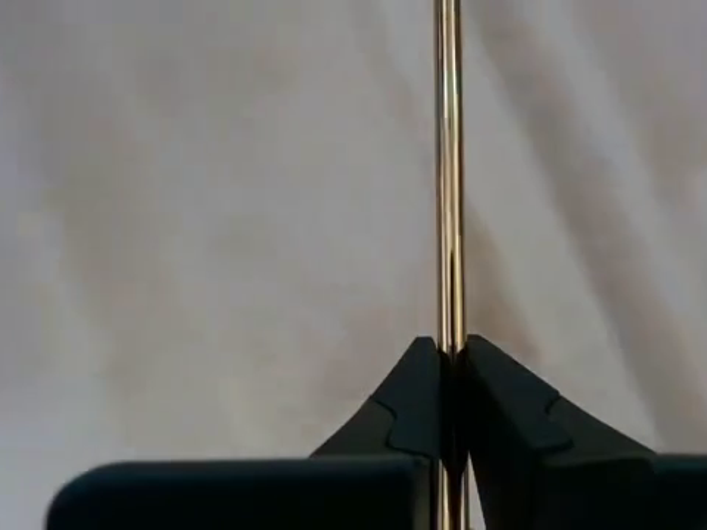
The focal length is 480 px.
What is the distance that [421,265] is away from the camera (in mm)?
226

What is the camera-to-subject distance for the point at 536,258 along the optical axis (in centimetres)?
21.7

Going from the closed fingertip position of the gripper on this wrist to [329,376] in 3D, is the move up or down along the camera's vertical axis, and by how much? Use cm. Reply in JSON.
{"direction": "down", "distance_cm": 3.3}

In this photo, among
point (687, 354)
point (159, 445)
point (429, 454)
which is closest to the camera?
point (429, 454)

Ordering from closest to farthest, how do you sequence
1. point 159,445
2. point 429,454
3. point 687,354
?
point 429,454
point 687,354
point 159,445

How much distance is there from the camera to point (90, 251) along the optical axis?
0.833ft

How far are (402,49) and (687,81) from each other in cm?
13.5

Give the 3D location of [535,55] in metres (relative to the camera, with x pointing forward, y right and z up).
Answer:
(0.221, 0.087, 0.100)

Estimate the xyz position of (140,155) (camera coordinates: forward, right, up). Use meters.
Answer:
(0.251, -0.107, 0.055)

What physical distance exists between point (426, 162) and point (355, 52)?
65mm

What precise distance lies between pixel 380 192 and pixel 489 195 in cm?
5.2

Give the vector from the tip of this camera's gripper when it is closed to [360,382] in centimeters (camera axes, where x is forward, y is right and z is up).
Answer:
(12.1, -1.7, -3.6)

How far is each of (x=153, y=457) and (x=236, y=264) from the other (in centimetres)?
10.4

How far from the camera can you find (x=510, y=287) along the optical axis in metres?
0.218

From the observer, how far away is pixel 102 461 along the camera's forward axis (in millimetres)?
249

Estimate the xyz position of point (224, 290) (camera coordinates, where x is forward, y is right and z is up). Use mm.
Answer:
(241, -63, -13)

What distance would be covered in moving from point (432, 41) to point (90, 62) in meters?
0.175

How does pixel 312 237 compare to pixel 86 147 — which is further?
pixel 86 147

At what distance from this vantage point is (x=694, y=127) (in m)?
0.207

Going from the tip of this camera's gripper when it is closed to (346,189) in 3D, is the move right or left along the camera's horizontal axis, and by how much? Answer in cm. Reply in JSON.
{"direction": "left", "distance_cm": 2.3}

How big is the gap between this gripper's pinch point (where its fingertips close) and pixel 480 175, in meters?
0.137

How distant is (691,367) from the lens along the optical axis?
20.3 cm

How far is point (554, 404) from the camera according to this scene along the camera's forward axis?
0.225 feet

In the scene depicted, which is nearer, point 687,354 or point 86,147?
point 687,354

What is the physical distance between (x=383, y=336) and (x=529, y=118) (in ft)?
0.409

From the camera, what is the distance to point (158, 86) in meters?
0.251

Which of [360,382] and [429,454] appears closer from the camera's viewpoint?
[429,454]
